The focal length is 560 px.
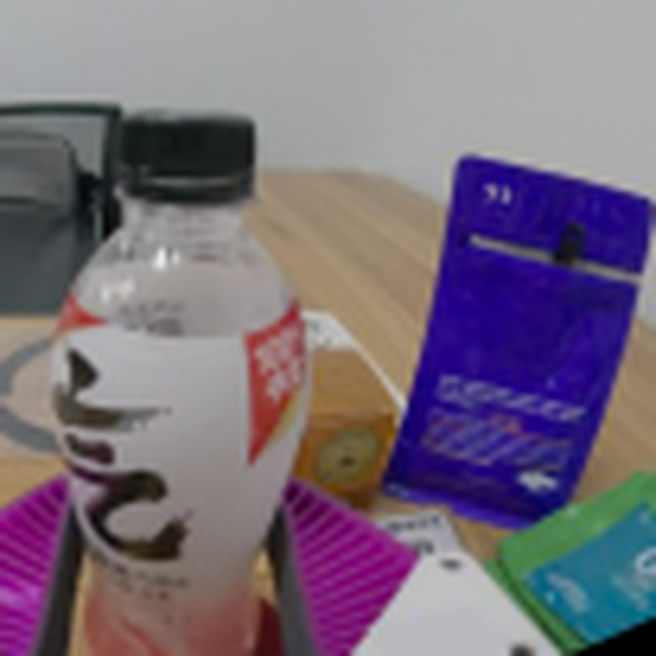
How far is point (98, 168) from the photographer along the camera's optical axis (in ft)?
3.49

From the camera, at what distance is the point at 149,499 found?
118mm

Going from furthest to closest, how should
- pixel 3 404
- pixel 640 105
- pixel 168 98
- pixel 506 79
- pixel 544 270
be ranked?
pixel 168 98, pixel 506 79, pixel 640 105, pixel 3 404, pixel 544 270

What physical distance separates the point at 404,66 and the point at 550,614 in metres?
1.21

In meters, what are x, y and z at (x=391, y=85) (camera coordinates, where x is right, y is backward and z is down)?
(0.177, -1.248, -0.565)

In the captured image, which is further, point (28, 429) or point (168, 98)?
point (168, 98)

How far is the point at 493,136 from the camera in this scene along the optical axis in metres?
0.96

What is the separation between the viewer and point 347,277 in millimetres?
654

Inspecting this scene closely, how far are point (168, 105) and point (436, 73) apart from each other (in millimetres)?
769

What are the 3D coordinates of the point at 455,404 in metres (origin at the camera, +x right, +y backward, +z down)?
(0.074, -0.309, 0.043)

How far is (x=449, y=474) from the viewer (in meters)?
0.32

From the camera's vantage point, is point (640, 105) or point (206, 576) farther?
point (640, 105)

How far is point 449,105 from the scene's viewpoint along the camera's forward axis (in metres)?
1.06

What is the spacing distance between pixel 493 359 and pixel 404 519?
0.10 metres

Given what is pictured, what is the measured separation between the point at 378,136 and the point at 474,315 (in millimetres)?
1135

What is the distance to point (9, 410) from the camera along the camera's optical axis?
328 mm

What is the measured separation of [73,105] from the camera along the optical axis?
104.4cm

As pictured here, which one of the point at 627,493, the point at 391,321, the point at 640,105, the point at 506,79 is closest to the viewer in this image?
the point at 627,493

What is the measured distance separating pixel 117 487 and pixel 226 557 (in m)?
0.04

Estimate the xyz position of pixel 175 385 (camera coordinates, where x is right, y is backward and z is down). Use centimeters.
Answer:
(-3.0, -10.8, 1.2)

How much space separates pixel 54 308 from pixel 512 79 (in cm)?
93.5

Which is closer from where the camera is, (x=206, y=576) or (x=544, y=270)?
(x=206, y=576)

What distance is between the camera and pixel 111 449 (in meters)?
0.11
